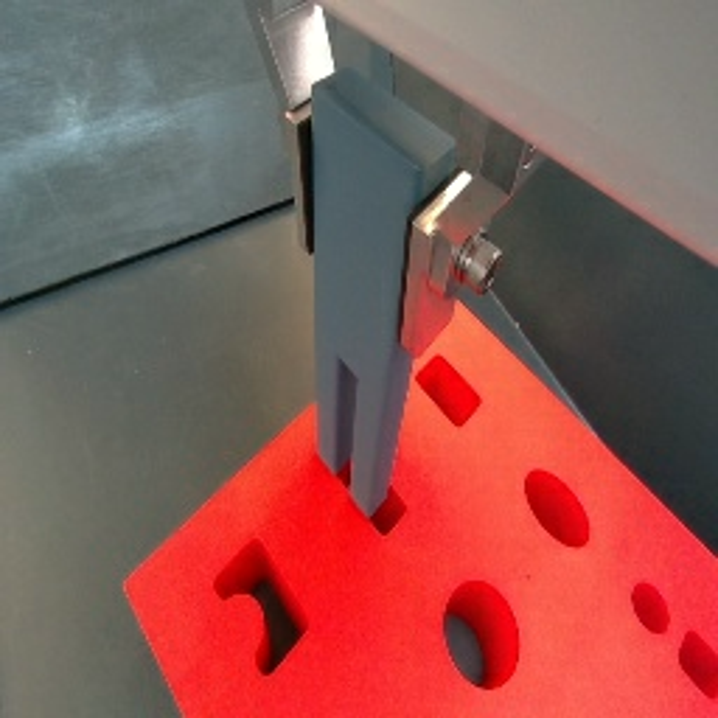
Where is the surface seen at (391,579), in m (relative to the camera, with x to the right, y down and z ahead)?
(0.019, 0.079, 0.209)

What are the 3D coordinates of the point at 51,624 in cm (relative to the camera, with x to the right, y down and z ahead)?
(-16.0, 10.6, 23.1)

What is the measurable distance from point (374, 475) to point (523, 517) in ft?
0.294

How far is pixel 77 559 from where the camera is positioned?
0.247m

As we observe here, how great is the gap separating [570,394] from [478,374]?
0.107 meters

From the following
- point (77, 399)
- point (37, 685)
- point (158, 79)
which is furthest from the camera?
point (158, 79)

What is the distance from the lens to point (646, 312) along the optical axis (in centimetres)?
28.1

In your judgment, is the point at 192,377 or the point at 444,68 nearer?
the point at 444,68

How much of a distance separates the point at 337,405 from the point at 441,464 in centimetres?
7.7

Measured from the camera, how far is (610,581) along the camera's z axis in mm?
217

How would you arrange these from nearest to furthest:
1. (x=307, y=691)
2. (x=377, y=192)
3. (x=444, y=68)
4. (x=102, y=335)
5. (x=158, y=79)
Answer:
(x=444, y=68)
(x=377, y=192)
(x=307, y=691)
(x=102, y=335)
(x=158, y=79)

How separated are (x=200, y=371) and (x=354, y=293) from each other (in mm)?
199

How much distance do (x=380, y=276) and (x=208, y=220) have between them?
0.279 meters

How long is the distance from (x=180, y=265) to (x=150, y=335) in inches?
2.23

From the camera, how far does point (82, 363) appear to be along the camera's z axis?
306mm

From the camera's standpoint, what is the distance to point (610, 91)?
60mm

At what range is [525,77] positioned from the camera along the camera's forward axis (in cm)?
6.8

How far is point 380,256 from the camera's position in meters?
0.128

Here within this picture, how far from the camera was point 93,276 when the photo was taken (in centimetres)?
34.2

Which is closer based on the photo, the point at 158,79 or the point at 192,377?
the point at 192,377

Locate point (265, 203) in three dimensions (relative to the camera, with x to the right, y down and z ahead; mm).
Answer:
(-76, -104, 389)

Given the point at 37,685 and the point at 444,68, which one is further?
the point at 37,685

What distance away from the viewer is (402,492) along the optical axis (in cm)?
23.0
